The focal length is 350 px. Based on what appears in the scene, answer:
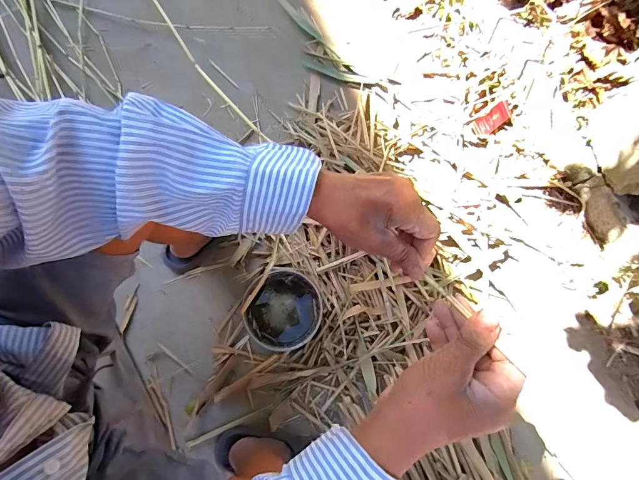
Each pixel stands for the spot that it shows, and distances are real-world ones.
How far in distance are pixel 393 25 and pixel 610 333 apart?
3.135ft

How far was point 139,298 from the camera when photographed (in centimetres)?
77.9

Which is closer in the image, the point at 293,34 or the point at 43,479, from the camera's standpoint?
the point at 43,479

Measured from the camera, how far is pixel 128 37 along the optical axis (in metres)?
0.93

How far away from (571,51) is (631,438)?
2.994 feet

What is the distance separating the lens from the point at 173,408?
73.2 cm

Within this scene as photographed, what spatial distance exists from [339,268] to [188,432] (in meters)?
0.46

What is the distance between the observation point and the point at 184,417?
72.8cm

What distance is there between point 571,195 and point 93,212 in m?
1.01

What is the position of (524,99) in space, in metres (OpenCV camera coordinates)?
(0.524, -0.357, 0.903)

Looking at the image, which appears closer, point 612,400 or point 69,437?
point 69,437

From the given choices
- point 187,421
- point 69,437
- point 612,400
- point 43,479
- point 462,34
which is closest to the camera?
point 43,479

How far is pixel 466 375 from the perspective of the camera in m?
0.27

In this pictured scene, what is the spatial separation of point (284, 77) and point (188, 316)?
2.116 ft

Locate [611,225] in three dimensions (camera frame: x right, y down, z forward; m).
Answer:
(0.682, -0.034, 0.826)

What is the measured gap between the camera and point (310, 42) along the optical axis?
911 millimetres

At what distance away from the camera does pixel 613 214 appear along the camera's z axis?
820 millimetres

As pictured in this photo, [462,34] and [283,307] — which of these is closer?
[283,307]

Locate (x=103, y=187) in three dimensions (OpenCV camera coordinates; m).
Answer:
(-0.178, -0.043, 0.291)

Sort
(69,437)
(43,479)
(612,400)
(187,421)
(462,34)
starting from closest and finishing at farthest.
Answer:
(43,479) < (69,437) < (187,421) < (612,400) < (462,34)

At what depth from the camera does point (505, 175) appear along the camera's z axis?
2.963 feet

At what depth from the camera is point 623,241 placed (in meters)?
0.82

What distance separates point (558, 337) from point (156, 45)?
49.00 inches
